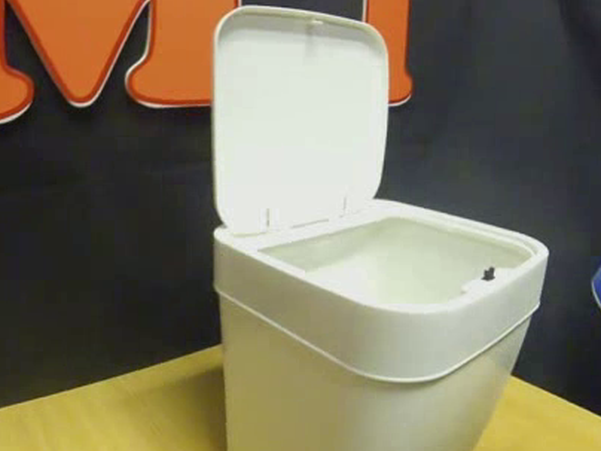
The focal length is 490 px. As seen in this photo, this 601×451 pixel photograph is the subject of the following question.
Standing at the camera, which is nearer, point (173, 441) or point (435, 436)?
point (435, 436)

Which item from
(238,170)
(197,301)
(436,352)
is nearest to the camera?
(436,352)

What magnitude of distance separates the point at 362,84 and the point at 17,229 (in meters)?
0.345

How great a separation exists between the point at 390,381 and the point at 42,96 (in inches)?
14.37

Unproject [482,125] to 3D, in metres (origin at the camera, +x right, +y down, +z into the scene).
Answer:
(0.328, -0.196, 0.777)

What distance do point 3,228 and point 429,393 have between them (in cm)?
37.1

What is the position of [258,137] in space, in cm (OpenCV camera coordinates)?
(-2.9, -7.4, 35.1)

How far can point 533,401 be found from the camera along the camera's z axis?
1.936 ft

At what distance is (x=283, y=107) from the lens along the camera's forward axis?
36.0cm

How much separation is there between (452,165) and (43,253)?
0.665 metres

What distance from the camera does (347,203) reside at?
42.9cm

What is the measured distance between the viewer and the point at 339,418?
0.825 feet

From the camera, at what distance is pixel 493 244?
35.2cm

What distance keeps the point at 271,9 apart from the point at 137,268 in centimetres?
32.5

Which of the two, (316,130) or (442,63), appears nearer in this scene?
(316,130)

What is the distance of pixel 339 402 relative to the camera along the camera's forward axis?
248 millimetres

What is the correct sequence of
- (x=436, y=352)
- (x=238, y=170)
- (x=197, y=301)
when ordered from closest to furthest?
(x=436, y=352) < (x=238, y=170) < (x=197, y=301)

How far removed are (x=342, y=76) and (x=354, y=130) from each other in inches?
2.14

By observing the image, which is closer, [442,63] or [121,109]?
[121,109]

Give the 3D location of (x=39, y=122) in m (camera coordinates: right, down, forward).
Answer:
(-0.218, -0.109, 0.361)

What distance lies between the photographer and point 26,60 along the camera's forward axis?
33.2cm

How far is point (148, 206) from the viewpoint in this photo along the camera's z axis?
0.470 metres

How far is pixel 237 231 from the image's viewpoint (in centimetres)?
34.2
